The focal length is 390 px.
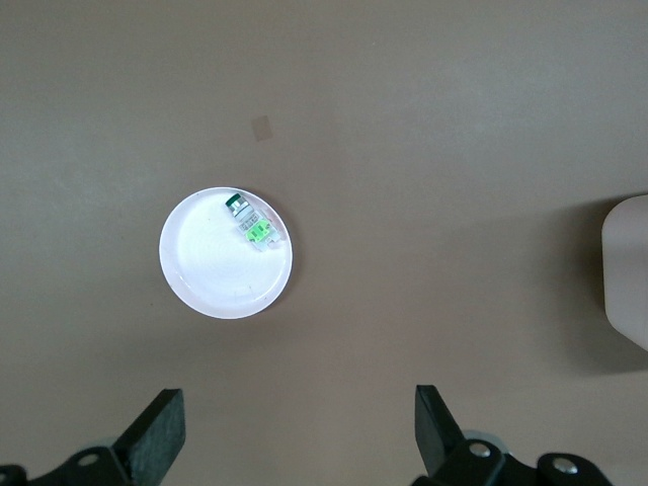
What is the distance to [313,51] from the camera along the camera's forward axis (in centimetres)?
50.6

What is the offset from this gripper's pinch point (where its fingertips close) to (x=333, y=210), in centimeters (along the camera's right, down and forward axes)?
(1.9, -11.3, 37.6)

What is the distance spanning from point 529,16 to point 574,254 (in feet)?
1.043

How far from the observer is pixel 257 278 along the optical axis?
1.836 feet

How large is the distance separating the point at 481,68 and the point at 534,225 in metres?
0.220

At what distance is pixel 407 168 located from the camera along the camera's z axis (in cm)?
52.7

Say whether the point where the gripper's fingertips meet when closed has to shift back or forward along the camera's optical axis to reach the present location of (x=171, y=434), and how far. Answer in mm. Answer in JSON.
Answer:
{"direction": "back", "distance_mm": 27}

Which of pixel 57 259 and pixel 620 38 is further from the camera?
pixel 57 259

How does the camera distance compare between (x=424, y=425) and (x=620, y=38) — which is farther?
(x=620, y=38)

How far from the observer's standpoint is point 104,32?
1.680ft

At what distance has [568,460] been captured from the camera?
0.095 meters

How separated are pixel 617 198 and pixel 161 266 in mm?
638

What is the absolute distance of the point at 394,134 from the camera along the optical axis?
520mm

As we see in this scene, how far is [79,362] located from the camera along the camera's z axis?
59.2 cm

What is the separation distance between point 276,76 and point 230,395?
0.463 metres

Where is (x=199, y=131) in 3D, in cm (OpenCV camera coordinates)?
(-17.2, -15.7, 52.8)

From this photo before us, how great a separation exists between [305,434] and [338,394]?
8.6 centimetres

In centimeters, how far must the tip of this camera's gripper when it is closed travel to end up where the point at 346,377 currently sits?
43.9

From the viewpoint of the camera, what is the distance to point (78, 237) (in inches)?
22.04

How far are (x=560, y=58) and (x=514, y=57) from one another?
0.058 m

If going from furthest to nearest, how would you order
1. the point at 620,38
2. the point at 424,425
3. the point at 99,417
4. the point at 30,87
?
the point at 99,417, the point at 30,87, the point at 620,38, the point at 424,425

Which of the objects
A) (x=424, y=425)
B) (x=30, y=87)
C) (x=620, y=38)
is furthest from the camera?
(x=30, y=87)

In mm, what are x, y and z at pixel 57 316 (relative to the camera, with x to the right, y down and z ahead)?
(-404, 103, 581)

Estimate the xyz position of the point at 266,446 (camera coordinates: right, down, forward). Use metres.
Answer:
(-0.094, 0.308, 0.606)

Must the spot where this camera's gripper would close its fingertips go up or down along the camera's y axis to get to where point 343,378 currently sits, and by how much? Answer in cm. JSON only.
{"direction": "down", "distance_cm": 13.2}

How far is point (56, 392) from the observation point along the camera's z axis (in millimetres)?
602

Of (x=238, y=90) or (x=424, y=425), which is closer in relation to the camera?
(x=424, y=425)
